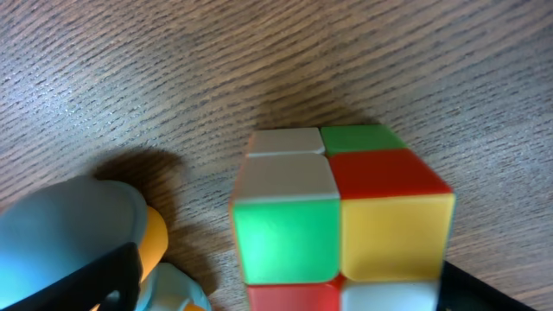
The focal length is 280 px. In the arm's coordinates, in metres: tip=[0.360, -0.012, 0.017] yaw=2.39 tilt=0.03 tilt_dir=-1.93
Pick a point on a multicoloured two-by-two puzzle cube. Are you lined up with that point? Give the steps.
Multicoloured two-by-two puzzle cube: at (342, 214)
Where the gripper would land: (273, 257)
Offset right in the image ≈ 0.015 m
Offset up in the image ≈ 0.032 m
Image right, in the arm's axes = (cos(yaw), sin(yaw)) = (cos(2.39), sin(2.39)) = (-0.731, 0.683)
Image up, in the arm's axes = (-sin(yaw), cos(yaw)) = (-0.683, -0.731)
Move = offset right · image right + offset up · image up = 0.015 · (-0.731, 0.683) + 0.032 · (-0.683, -0.731) = (-0.033, -0.013) m
Goal = tip + move = (0.360, -0.012) + (-0.033, -0.013) = (0.327, -0.025) m
Length of the move = √((-0.033)² + (-0.013)²) = 0.035 m
Lined up (within 0.02 m)? 0.035 ≥ 0.02, so no
